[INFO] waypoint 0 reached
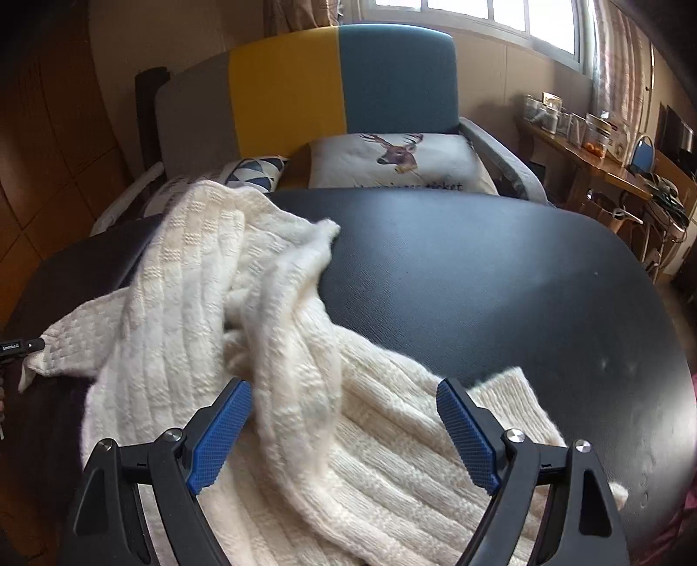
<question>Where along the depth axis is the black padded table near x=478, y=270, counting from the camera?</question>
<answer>26.2 cm</answer>
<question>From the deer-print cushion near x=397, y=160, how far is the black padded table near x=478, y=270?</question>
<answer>48.9 cm</answer>
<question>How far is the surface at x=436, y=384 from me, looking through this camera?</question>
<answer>17.8 cm</answer>
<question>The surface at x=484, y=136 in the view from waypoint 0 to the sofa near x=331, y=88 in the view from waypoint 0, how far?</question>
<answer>49.9 cm</answer>
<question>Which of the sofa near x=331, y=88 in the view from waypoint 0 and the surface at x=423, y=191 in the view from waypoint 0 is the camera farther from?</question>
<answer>the sofa near x=331, y=88 in the view from waypoint 0</answer>
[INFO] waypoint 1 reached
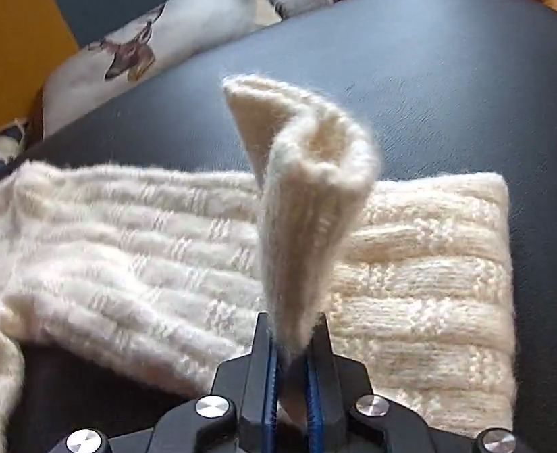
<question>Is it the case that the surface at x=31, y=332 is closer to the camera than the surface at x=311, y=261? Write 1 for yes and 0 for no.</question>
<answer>0</answer>
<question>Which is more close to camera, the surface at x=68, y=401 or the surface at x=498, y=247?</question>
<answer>the surface at x=498, y=247</answer>
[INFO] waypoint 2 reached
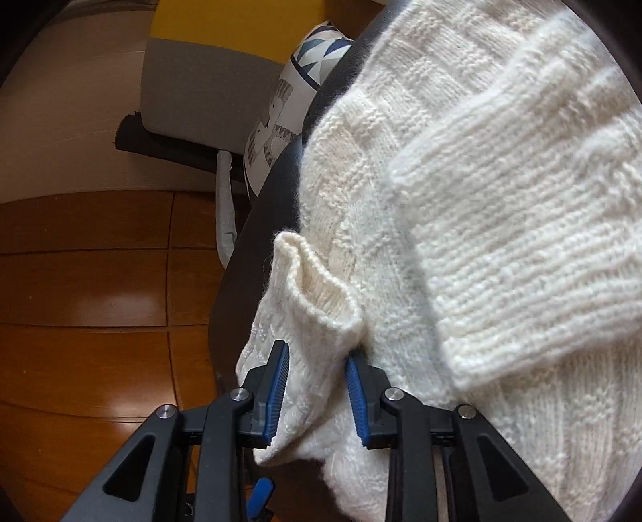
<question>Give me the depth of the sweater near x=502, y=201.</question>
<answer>6.2 cm</answer>
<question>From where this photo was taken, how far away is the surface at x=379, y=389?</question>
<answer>8.3 cm</answer>
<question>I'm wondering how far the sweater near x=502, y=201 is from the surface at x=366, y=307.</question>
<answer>8.2 cm</answer>
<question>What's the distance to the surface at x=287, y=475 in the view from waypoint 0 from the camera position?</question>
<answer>11.7 cm</answer>
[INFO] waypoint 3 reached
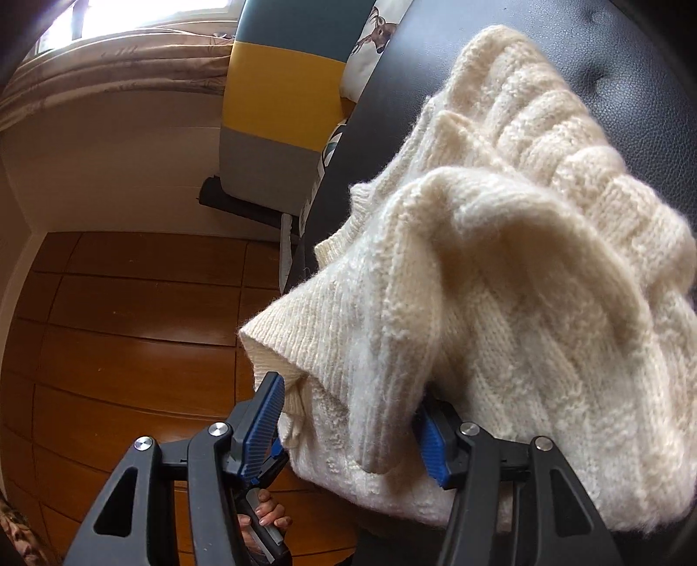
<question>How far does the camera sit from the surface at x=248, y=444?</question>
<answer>7.2 cm</answer>
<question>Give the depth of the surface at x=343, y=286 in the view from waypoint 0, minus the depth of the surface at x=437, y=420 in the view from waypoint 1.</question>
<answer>15.2 cm</answer>
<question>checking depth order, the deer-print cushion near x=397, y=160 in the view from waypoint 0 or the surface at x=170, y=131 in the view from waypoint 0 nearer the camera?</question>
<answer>the deer-print cushion near x=397, y=160 in the view from waypoint 0</answer>
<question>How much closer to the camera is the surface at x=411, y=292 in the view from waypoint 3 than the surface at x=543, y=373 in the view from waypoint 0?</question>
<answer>10.0 cm</answer>
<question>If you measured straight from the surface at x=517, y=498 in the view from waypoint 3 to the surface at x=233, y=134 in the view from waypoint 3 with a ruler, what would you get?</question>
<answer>119.2 cm</answer>
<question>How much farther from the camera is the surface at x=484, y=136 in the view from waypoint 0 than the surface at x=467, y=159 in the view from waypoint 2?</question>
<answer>52.1 cm</answer>
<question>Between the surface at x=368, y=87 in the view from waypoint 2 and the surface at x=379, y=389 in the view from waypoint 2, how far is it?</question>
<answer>15.8 cm</answer>
